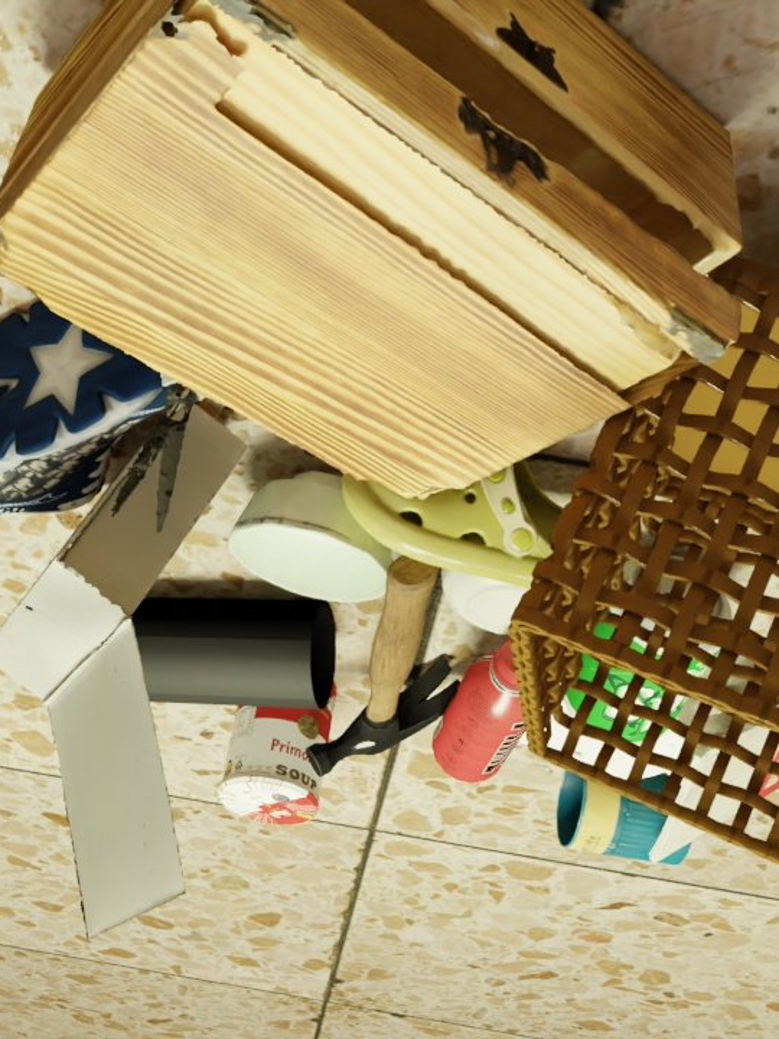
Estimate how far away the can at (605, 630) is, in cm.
95.8
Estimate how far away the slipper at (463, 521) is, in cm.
85.4
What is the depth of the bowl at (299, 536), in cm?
92.0
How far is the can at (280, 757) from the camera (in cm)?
115.2
